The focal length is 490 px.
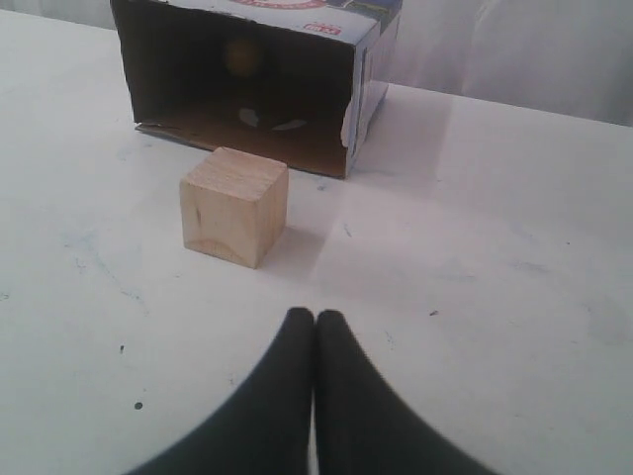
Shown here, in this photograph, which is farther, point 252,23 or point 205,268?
point 252,23

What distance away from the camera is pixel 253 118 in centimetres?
55.5

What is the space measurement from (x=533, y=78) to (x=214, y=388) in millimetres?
628

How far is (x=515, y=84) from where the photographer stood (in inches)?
27.77

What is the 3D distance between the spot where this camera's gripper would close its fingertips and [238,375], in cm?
18.1

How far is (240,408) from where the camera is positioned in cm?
7.4

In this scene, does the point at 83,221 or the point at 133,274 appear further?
the point at 83,221

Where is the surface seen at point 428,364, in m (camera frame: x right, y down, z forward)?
(0.070, 0.091, 0.303)

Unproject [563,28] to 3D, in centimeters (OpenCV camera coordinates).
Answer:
(32.8, -25.0, 65.2)

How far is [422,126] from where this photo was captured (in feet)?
1.919

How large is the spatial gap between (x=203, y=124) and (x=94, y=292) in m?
0.253

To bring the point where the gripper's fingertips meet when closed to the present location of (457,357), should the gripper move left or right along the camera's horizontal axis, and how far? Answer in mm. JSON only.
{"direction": "right", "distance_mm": 90}

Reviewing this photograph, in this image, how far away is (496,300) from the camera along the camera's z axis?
35.4 centimetres

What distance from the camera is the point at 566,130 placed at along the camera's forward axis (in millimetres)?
612

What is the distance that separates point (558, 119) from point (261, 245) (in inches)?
18.79

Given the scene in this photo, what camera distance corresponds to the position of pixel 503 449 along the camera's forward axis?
0.861 feet

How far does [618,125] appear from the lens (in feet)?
2.300

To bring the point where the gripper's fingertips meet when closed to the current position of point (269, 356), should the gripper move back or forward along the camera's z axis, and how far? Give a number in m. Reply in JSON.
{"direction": "back", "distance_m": 0.028}

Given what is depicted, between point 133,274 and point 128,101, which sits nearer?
point 133,274

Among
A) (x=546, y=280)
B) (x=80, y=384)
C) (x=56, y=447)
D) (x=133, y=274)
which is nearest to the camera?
(x=56, y=447)

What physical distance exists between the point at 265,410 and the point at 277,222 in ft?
1.006

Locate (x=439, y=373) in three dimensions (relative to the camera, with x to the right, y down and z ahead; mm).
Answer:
(76, 95, 298)

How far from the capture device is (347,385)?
0.269 ft

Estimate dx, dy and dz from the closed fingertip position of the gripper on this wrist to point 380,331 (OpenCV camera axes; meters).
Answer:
(0.043, 0.043, 0.201)

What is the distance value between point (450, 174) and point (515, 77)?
29.7cm

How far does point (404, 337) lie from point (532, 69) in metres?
0.529

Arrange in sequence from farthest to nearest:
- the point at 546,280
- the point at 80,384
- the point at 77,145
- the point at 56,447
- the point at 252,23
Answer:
the point at 77,145 > the point at 252,23 > the point at 546,280 > the point at 80,384 > the point at 56,447
